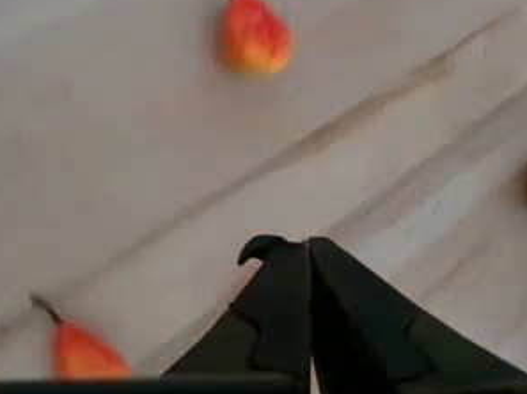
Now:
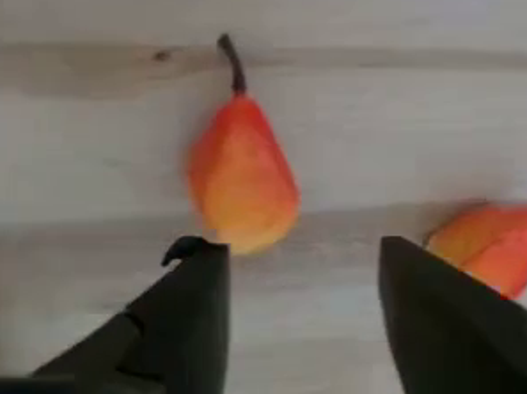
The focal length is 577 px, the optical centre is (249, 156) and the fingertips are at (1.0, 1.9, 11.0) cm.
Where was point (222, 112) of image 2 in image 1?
[58, 340]
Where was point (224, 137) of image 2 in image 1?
[65, 358]
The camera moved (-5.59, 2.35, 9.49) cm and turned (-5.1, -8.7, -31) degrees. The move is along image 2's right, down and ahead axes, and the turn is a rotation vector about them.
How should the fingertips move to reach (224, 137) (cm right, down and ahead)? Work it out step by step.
Same point in image 1: (65, 358)
Lens distortion: small
With the camera's turn undone = (65, 358) rotated by (5.1, 8.7, 31) degrees = (98, 204)
Disparity in x = 98 - 224 = -126 px
Pixels from centre = 98 - 249 = -151 px
Depth = (focal length * move right - pixels from centre * move ahead) / disparity = (577 * (-5.59) - (-151) * 9.49) / (-126) = (-3225.43 - (-1432.99)) / (-126) = -1792.44 / (-126) = 14.2 cm
Right of the camera = (x - centre x) * depth / focal length = (224 - 249) * 14.2 / 577 = -0.6 cm
Down from the camera = (y - centre y) * depth / focal length = (137 - 156) * 14.2 / 577 = -0.5 cm
Offset = (right, down, depth) - fingertips = (-0.6, -0.5, 14.2) - (1.0, 1.9, 11.0) = (-1.6, -2.4, 3.2) cm
Between the fingers? no
